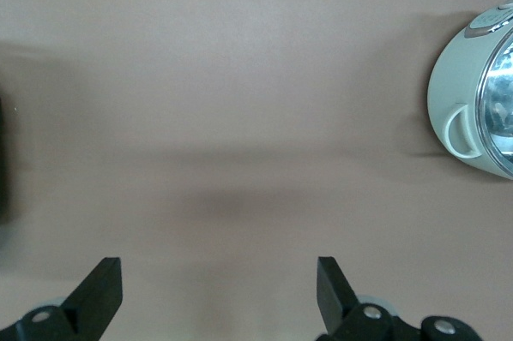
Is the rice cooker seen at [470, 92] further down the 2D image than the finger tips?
no

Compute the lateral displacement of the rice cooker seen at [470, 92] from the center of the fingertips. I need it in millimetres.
297 mm to the right

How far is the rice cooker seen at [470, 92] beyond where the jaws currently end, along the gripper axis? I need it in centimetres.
~25.9 cm

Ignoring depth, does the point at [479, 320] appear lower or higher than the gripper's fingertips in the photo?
lower

